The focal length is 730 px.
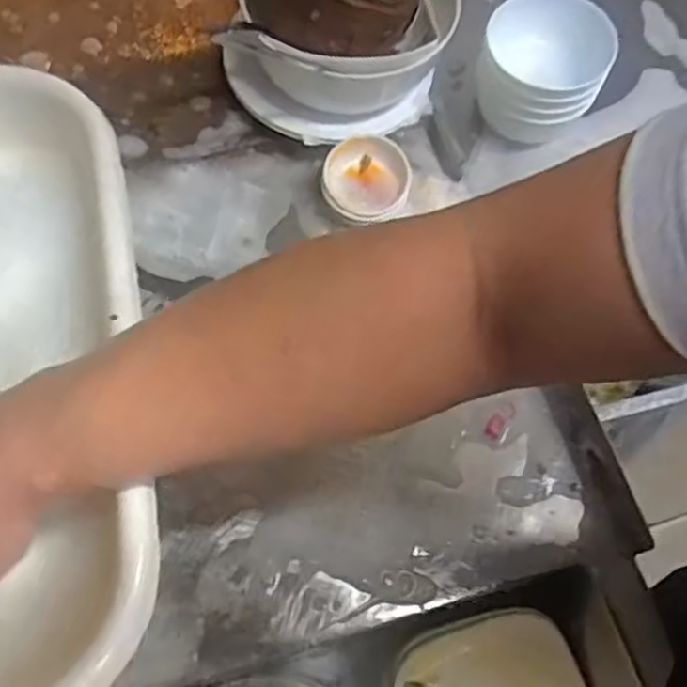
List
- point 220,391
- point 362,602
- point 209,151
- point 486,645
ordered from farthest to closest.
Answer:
point 209,151 → point 486,645 → point 362,602 → point 220,391

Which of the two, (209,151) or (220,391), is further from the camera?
(209,151)

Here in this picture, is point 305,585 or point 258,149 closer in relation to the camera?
point 305,585

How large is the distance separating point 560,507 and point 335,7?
1.365ft

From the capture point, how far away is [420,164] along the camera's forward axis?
2.261 feet

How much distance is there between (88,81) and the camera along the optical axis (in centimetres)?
69.5

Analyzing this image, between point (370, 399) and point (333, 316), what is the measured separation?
0.044 m

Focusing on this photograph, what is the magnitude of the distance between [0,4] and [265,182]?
0.327 m

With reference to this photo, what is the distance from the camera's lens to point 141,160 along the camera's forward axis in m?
0.657

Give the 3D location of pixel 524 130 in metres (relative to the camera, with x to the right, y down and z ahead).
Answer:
(0.161, -0.190, 0.662)

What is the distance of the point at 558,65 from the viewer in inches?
25.14

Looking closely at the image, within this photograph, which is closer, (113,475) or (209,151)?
(113,475)

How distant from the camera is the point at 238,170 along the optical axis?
66.1 centimetres

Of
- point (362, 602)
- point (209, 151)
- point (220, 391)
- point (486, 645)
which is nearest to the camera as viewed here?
point (220, 391)

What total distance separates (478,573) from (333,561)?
107mm

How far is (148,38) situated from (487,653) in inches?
25.36

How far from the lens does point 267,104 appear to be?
65.2cm

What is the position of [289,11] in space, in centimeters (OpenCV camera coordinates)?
(-4.2, -25.8, 57.5)

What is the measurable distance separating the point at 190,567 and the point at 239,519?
1.90 inches

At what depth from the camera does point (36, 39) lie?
698 millimetres

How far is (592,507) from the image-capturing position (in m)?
0.553

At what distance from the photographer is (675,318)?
0.867ft

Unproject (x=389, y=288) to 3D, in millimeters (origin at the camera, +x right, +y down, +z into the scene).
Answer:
(19, -22, 302)
